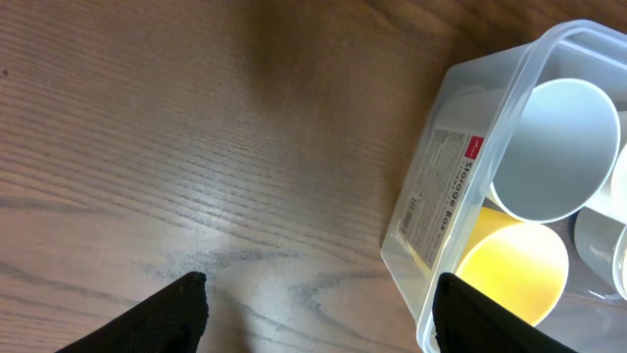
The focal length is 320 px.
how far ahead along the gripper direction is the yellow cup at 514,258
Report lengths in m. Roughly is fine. 0.09 metres
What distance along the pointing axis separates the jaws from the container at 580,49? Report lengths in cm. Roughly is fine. 10 centimetres
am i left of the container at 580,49 Yes
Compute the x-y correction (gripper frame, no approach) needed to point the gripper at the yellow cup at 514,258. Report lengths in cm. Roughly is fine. 13 centimetres to the right; 6 centimetres down
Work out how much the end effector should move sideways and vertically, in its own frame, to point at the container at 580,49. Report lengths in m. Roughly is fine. 0.13 metres to the right; 0.06 metres up
